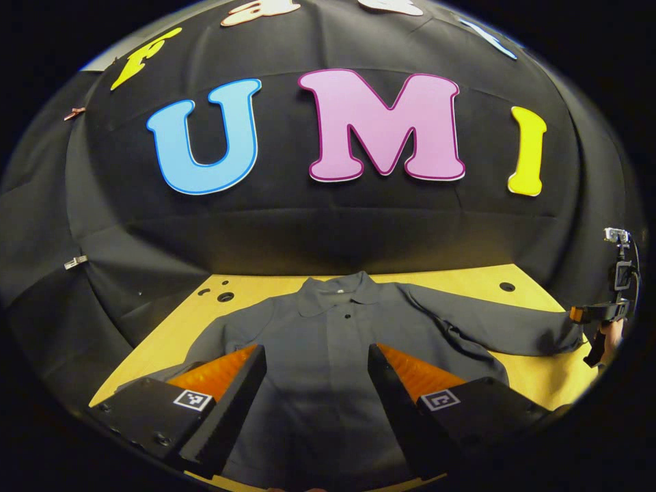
[request] Guess how far point (335, 362) is from the lens.
[reply] About 334 millimeters
[request] Give me the range from the camera to point (321, 339).
[reply] About 399 millimeters
[request] Determine whether point (266, 268) is positioned farther from the camera than point (173, 319). Answer yes or no.
[reply] Yes
